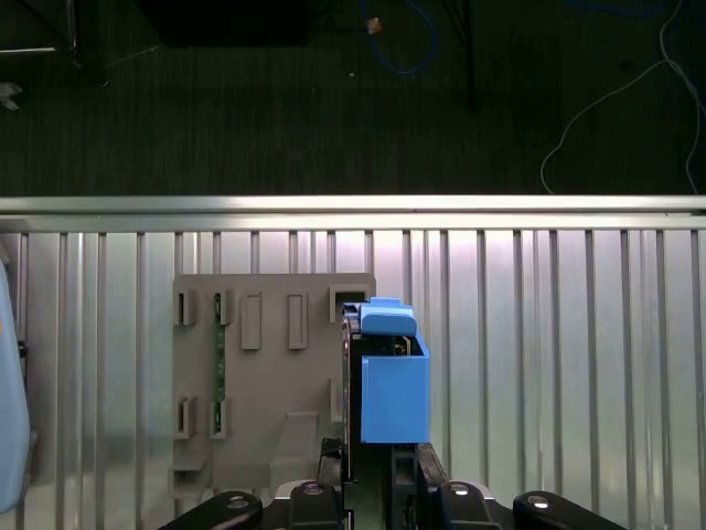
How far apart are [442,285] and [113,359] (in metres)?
0.350

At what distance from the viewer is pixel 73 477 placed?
441 millimetres

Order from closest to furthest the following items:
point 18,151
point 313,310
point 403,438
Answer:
1. point 403,438
2. point 313,310
3. point 18,151

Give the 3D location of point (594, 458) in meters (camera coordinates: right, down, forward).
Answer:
(0.258, 0.202, 0.463)

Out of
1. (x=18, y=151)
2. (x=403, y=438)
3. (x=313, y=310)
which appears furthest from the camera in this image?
(x=18, y=151)

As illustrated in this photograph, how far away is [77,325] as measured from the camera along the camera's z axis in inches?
17.47

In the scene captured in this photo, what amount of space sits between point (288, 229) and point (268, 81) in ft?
3.209

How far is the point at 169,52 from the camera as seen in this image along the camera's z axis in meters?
1.262

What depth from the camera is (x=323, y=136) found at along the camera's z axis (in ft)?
4.170

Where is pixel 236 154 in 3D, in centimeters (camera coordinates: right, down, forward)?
(-33.9, -33.7, 126.2)

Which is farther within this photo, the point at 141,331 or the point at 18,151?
the point at 18,151

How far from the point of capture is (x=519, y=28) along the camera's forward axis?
1.303 meters

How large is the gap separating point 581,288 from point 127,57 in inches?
53.63

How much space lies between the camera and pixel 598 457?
1.517ft

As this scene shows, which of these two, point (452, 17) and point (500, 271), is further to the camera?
point (452, 17)

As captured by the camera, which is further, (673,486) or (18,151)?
(18,151)

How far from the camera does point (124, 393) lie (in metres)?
0.444

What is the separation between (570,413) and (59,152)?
1.429 metres

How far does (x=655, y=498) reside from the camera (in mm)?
463

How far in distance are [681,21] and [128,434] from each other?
178.1cm

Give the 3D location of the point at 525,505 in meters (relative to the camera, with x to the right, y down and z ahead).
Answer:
(0.040, 0.055, 0.101)

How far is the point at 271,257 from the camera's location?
1.486 ft

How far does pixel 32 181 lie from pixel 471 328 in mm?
1352
